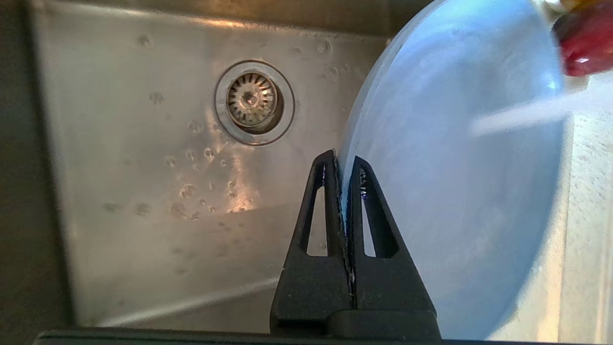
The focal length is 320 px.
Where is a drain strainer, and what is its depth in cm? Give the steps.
Location: (254, 96)
Endpoints: (254, 61), (254, 144)
Apparent span = 144 - 61 = 83 px
Actual span ≈ 12.0 cm
Distance = focal length × actual span / apparent span = 320 × 12.0 / 83 = 46.3 cm
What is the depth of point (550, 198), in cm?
21.1
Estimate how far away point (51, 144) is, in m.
0.345
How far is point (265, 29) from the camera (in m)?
0.460
